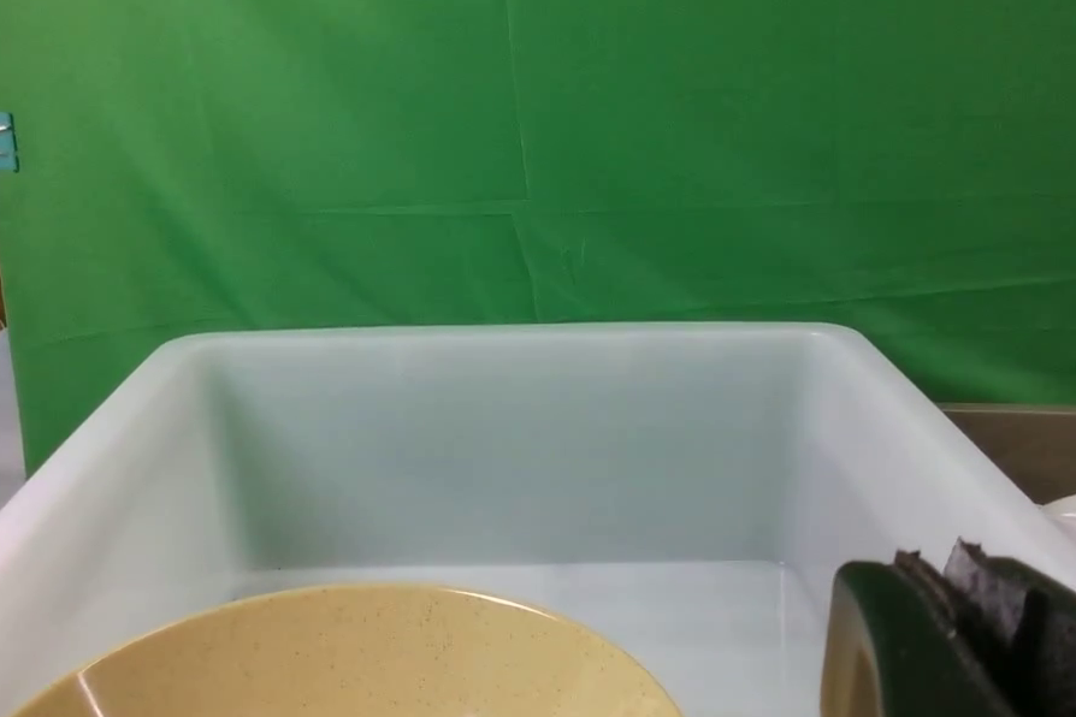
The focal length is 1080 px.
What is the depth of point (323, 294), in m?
0.669
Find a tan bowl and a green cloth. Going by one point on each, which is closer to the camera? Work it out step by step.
Tan bowl: at (396, 685), depth ≈ 41.5 cm
Green cloth: at (904, 128), depth ≈ 63.5 cm
Comparison: 41.5 < 63.5
Closer to the camera: tan bowl
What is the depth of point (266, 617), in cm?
41.7
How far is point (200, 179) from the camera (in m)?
0.646
